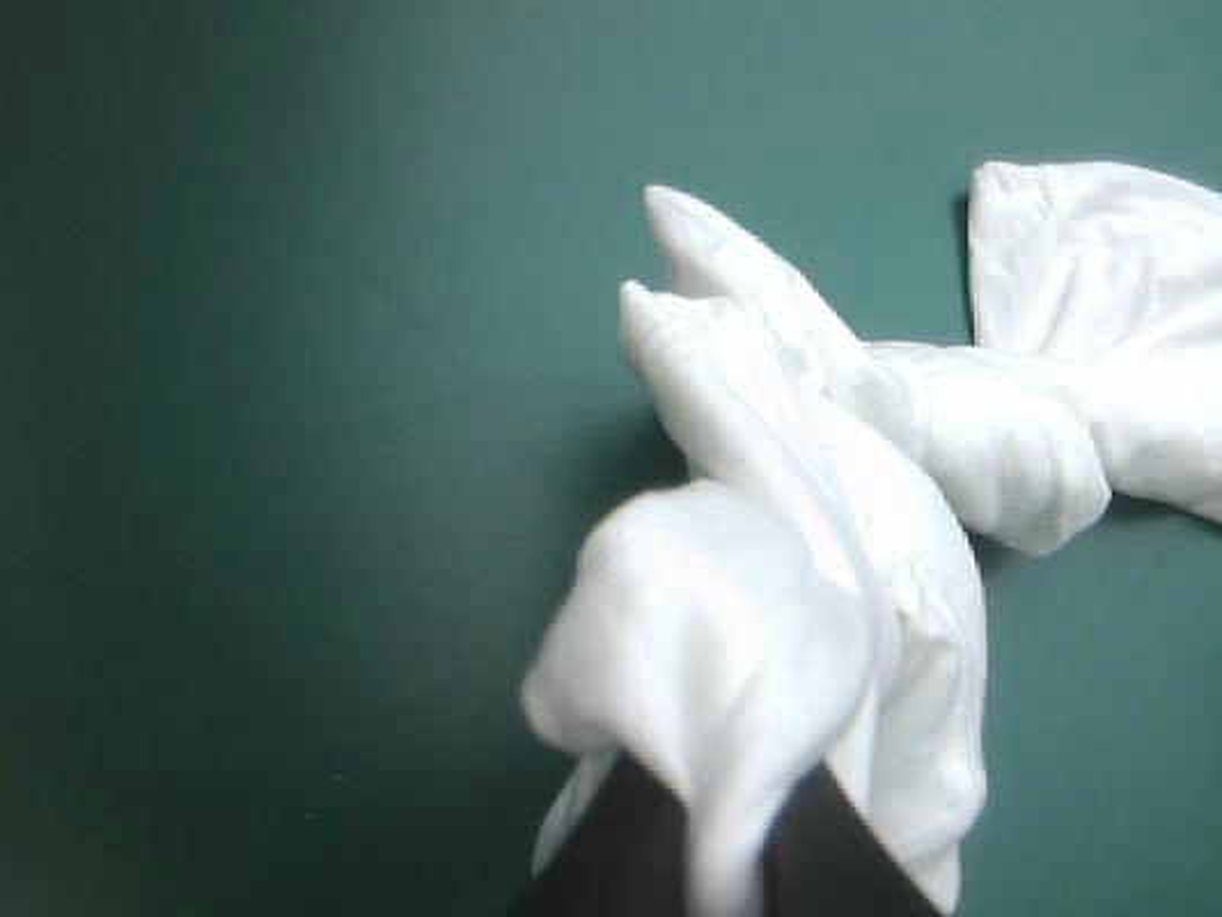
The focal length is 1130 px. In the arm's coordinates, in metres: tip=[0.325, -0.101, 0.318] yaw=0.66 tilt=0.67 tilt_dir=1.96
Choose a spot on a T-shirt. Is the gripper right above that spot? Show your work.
T-shirt: pixel (1184, 370)
Going straight down, the gripper lands at: (568, 811)
Offset right in the picture ≈ 0.222 m
Offset up in the picture ≈ 0.151 m
Picture right, in the arm's axes = (cos(yaw), sin(yaw)) = (cos(0.66), sin(0.66)) = (0.790, 0.613)
Picture up, in the arm's axes = (-sin(yaw), cos(yaw)) = (-0.613, 0.790)
Move = offset right · picture right + offset up · picture up = 0.222 · (0.790, 0.613) + 0.151 · (-0.613, 0.790) = (0.083, 0.255) m
Target = tip + move = (0.325, -0.101) + (0.083, 0.255) = (0.408, 0.154) m
Distance to move = √(0.083² + 0.255²) = 0.268 m
Lined up (within 0.02 m)? 0.268 ≥ 0.02, so no
